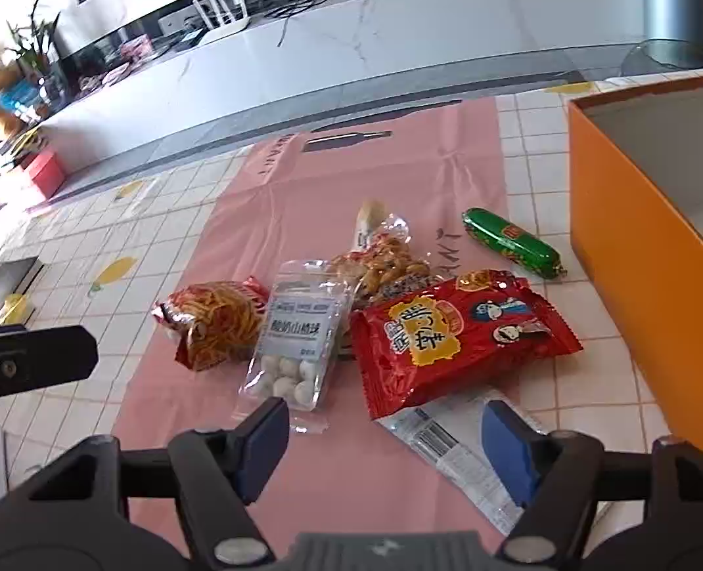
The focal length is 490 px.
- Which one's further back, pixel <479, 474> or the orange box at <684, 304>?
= pixel <479, 474>
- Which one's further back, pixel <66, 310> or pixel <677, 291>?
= pixel <66, 310>
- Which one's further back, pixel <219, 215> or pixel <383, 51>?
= pixel <383, 51>
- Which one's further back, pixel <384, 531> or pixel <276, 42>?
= pixel <276, 42>
